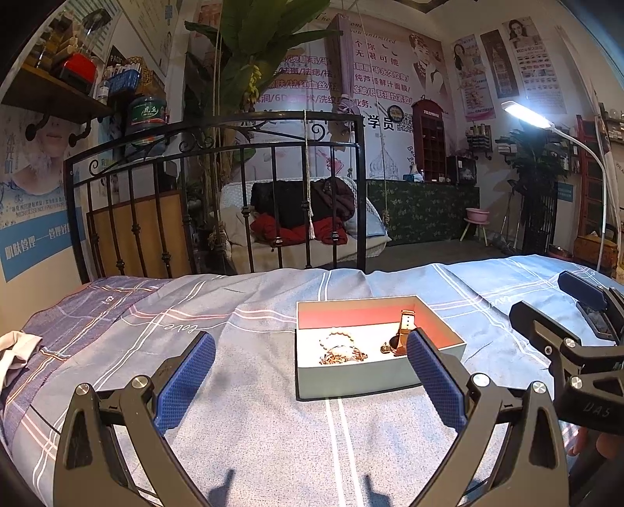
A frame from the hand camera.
Operator: Find the depth of the spot at pixel (319,221). Use a full sentence.
Robot: Along the camera's viewing axis, the spot at pixel (319,221) is 5.1 ft out.
Operator: Between the spot at pixel (425,166) and the spot at pixel (238,165), what's closest to the camera? Use a full sentence.
Robot: Of the spot at pixel (425,166) and the spot at pixel (238,165), nearest the camera position is the spot at pixel (238,165).
Operator: What's the spatial distance between the spot at pixel (164,210) and the spot at pixel (294,77)? Use a full sentence.
Robot: The distance separating the spot at pixel (164,210) and the spot at pixel (294,77) is roughly 7.9 ft.
Operator: Is the spot at pixel (447,83) in excess of 6 ft from the lens? Write 1 for yes and 0 for no.
Robot: 1
Operator: From this vantage point, how far off is the spot at pixel (294,77)? Use a full sentence.
Robot: Looking through the camera, the spot at pixel (294,77) is about 7.0 ft away.
